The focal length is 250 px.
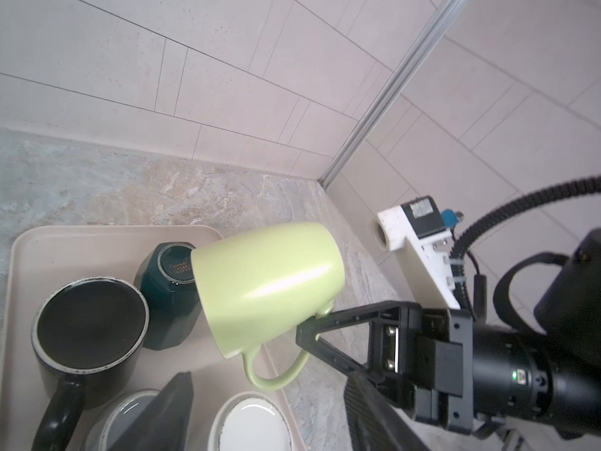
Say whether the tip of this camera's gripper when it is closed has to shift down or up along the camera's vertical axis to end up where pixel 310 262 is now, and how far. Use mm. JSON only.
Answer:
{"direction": "up", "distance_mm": 29}

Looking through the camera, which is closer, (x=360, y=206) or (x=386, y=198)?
(x=386, y=198)

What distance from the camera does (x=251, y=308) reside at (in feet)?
0.52

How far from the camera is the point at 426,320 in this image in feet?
0.60

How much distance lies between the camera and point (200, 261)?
6.34 inches

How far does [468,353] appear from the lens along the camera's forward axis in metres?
0.16

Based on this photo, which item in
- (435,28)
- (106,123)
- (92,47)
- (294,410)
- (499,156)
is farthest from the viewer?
(435,28)

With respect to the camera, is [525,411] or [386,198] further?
[386,198]

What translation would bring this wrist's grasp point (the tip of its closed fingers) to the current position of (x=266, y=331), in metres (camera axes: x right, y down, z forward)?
(-0.013, 0.015, 0.077)

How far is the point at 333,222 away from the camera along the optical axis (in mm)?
702

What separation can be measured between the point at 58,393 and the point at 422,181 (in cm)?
75.2

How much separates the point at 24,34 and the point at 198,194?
0.31 metres

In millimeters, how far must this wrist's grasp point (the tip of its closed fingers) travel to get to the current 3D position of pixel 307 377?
309

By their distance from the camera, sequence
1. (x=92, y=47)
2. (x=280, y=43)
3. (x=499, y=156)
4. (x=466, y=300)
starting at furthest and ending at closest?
(x=499, y=156) → (x=280, y=43) → (x=92, y=47) → (x=466, y=300)

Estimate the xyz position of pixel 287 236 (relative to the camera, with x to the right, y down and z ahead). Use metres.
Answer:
(-0.011, 0.009, 0.186)

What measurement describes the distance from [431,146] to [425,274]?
22.86 inches

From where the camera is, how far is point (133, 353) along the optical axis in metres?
0.18

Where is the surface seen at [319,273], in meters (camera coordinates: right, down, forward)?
(0.012, 0.033, 0.182)

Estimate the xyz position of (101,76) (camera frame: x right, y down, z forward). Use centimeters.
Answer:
(-33.1, -23.3, 39.2)

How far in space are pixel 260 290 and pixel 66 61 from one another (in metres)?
0.48

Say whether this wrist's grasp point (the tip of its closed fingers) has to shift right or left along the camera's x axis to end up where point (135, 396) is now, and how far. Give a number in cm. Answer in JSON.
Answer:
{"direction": "left", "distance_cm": 10.7}

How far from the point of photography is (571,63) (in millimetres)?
531

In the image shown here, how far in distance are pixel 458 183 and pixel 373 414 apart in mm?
677

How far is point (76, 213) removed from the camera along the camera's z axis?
32.2 centimetres

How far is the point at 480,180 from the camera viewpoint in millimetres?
612

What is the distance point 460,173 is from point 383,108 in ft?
0.87
